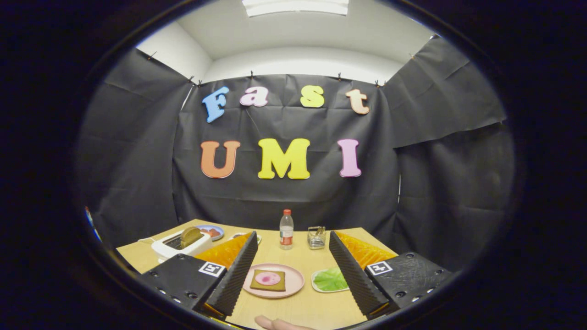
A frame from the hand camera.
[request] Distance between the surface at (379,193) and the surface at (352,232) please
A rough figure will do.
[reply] 41 cm
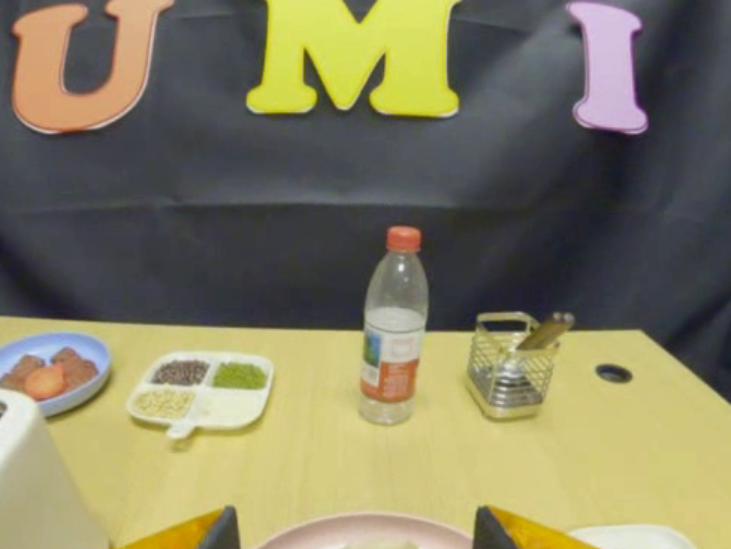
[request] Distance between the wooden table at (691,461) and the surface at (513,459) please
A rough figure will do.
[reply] 22 cm
